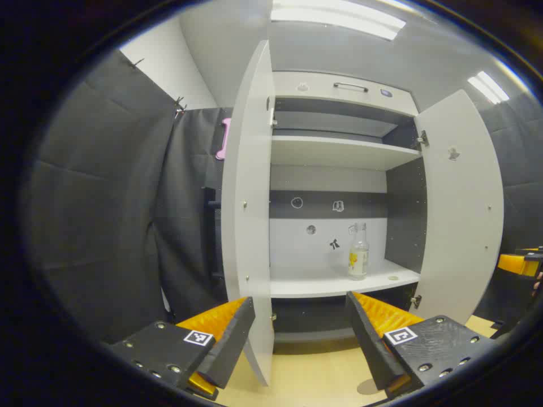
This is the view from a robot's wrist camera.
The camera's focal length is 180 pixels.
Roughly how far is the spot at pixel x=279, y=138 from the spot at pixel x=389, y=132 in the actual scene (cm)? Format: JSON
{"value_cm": 52.5}
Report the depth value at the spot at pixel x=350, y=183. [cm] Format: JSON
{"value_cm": 69.5}
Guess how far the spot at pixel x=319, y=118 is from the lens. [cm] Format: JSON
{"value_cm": 59.0}
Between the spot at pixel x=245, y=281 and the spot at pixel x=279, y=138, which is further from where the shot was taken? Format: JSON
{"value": "spot at pixel x=279, y=138"}
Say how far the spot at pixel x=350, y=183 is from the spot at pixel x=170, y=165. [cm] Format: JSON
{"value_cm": 96.4}
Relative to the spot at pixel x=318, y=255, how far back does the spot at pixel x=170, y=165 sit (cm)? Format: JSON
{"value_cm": 23.7}
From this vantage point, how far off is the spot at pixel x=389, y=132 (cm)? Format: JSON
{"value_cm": 60.8}
